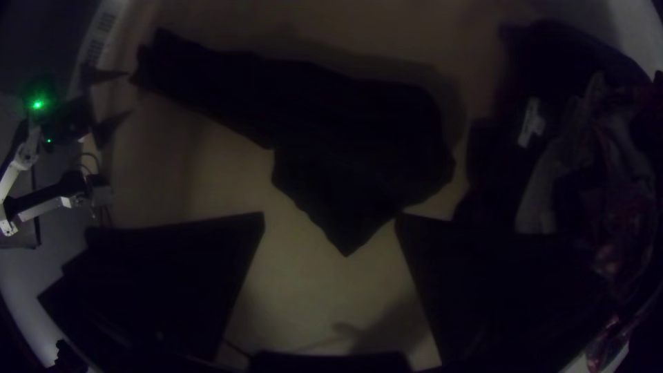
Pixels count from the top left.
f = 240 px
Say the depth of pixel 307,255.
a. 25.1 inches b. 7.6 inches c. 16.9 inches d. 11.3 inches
d.

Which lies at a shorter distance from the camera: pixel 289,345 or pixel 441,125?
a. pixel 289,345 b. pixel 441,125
b.

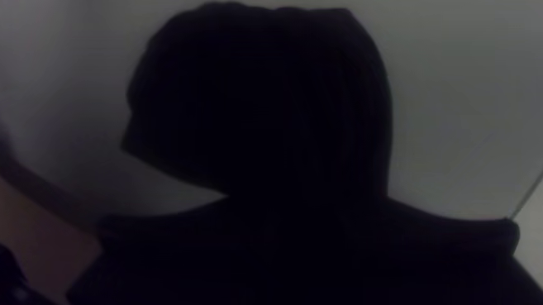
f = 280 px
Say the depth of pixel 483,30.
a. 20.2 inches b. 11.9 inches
b.

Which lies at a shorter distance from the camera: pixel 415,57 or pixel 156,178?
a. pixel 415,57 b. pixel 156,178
a.

